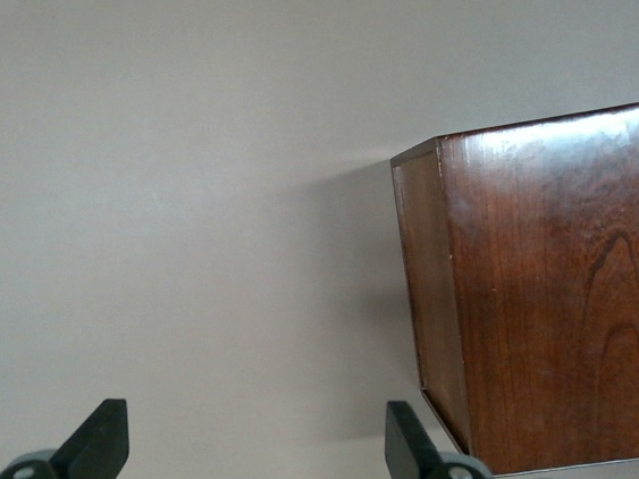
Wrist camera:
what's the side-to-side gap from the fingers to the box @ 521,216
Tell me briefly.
From here, 23.1 centimetres to the right.

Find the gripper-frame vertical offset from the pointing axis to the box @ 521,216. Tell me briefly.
Roughly 7.9 centimetres up.

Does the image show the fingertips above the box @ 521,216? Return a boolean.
False.

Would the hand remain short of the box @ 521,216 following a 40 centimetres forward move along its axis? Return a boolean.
false

